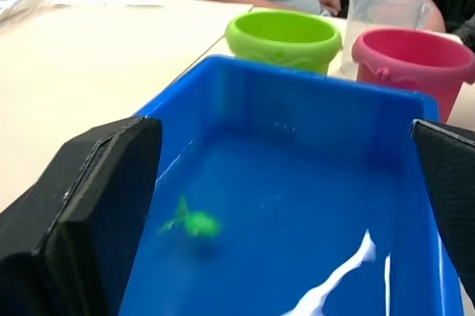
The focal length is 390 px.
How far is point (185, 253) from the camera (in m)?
0.234
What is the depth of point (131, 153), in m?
0.074
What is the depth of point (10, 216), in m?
0.056
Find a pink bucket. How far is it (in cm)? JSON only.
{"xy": [385, 62], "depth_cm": 33.9}
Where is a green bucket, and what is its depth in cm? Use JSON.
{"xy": [285, 47], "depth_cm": 34.9}
